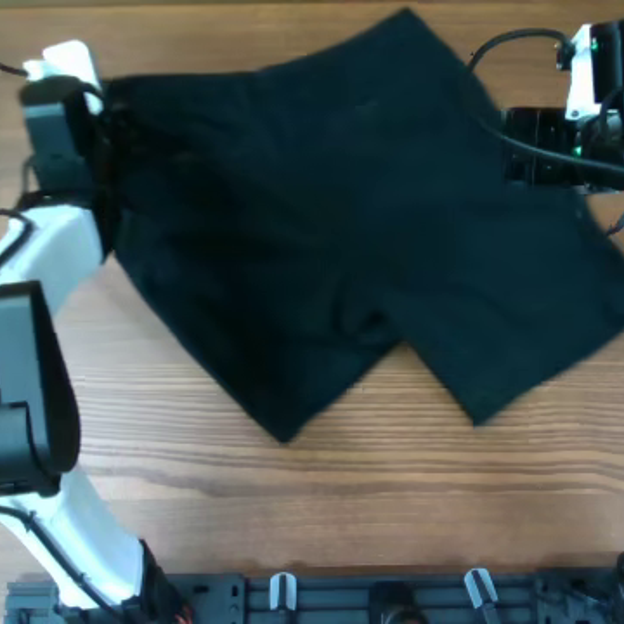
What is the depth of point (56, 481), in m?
0.517
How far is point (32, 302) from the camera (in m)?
0.486
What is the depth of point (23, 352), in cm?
48.5
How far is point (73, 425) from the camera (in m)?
0.528
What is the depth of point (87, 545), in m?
0.596
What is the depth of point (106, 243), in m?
0.708
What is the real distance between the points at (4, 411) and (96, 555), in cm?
17.7
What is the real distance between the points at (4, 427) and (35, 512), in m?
0.087
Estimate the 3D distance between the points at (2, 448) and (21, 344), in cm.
6.5
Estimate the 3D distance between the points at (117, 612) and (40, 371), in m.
0.288
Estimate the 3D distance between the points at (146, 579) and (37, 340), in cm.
30.0
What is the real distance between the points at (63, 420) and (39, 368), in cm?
4.4
